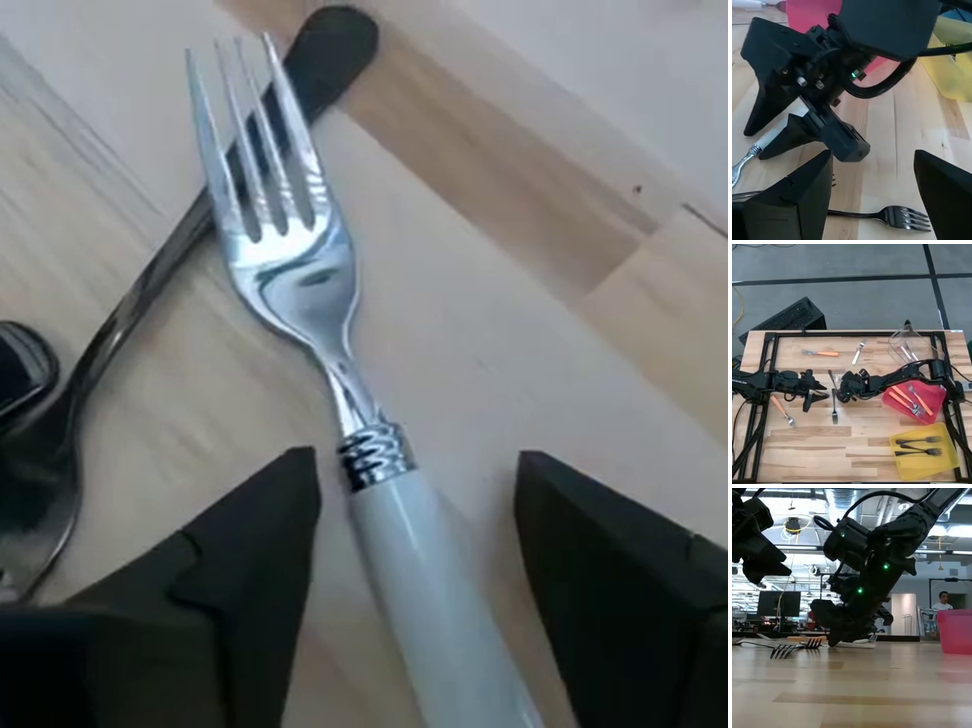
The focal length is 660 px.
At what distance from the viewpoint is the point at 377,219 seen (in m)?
0.114

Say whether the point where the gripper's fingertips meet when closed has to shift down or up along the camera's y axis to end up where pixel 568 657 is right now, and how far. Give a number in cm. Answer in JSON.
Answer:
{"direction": "down", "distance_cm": 1.9}

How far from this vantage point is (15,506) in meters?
0.092

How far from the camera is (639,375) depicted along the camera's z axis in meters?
0.112

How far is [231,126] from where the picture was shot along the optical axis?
0.383 feet

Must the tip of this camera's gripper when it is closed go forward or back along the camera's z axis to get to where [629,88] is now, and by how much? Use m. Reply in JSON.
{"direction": "forward", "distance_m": 0.024}

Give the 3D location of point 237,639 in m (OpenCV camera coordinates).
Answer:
(-0.012, 0.027, 0.063)

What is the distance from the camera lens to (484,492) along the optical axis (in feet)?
0.327

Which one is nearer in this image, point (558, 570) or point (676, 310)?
point (558, 570)

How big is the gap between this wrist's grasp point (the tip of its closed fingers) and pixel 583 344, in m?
0.036

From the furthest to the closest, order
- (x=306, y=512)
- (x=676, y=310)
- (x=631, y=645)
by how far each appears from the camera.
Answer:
(x=676, y=310)
(x=306, y=512)
(x=631, y=645)

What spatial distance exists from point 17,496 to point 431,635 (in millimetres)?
62

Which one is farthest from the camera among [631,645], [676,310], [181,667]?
[676,310]

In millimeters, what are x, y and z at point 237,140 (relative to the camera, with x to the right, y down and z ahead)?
(-22, -39, 116)

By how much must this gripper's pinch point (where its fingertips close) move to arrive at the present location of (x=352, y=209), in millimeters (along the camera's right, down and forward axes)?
(-11, -46, 5)

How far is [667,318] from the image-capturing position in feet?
0.381

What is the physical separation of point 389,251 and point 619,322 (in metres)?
0.042

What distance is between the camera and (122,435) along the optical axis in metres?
0.098

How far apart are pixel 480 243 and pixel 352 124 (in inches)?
1.27

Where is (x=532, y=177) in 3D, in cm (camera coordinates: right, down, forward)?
(3.1, -3.5, 12.3)

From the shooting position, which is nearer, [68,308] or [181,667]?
[181,667]

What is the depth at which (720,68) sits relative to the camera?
0.449 ft

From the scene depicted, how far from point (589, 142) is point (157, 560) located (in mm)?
109

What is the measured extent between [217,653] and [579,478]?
5.6cm

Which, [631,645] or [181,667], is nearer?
[181,667]

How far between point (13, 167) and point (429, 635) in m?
0.102

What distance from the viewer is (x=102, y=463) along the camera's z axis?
0.096 metres
